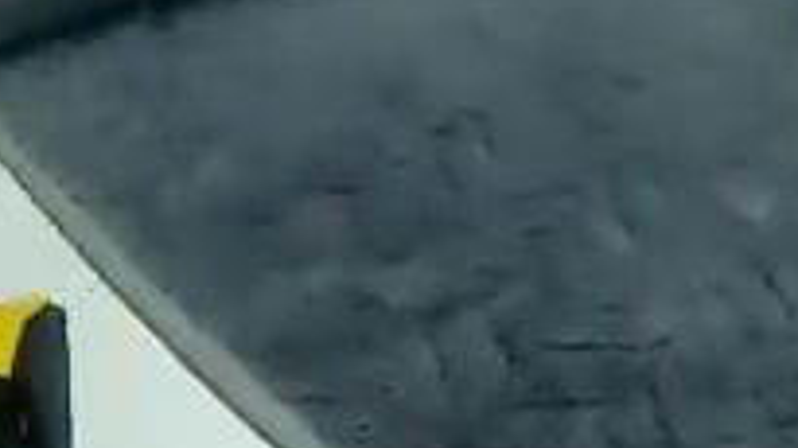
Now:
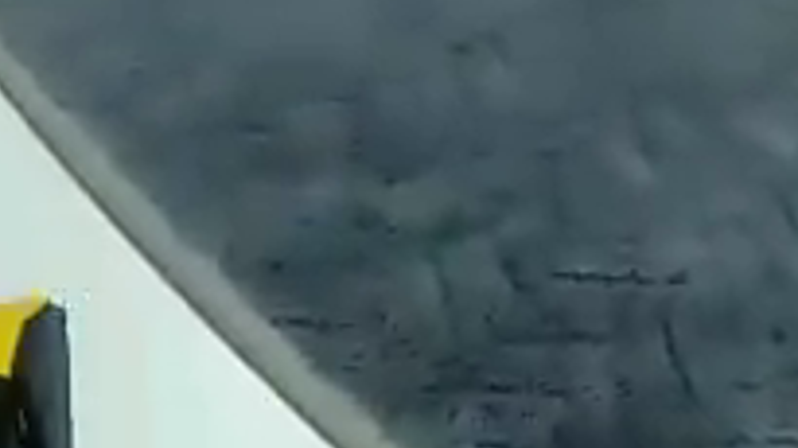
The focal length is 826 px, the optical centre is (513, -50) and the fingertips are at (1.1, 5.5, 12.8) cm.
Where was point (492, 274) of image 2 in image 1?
[486, 348]
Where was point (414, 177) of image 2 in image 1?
[408, 257]
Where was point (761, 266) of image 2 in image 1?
[740, 327]
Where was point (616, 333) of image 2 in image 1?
[606, 396]
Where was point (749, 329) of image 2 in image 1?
[731, 386]
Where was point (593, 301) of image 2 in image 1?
[582, 369]
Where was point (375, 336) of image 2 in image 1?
[380, 409]
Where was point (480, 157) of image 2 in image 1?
[470, 236]
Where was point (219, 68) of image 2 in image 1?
[221, 159]
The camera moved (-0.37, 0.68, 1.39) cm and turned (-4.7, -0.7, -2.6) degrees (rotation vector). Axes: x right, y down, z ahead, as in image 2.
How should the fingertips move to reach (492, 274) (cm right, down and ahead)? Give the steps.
In image 1: (486, 348)
Lens distortion: too large to triangulate
Estimated depth ≈ 17.4 cm
Right of the camera ≈ -0.5 cm
Down from the camera ≈ 7.2 cm
From the fingertips = (right, down, depth) - fingertips = (-0.5, 7.2, 17.4) - (1.1, 5.5, 12.8) = (-1.6, 1.7, 4.6) cm
Between the fingers? no
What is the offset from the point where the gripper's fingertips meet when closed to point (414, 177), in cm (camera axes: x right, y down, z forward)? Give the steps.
In image 1: (408, 257)
Lens distortion: too large to triangulate
Estimated depth ≈ 19.8 cm
Right of the camera ≈ -2.5 cm
Down from the camera ≈ 5.6 cm
From the fingertips = (right, down, depth) - fingertips = (-2.5, 5.6, 19.8) - (1.1, 5.5, 12.8) = (-3.6, 0.1, 7.0) cm
Between the fingers? no
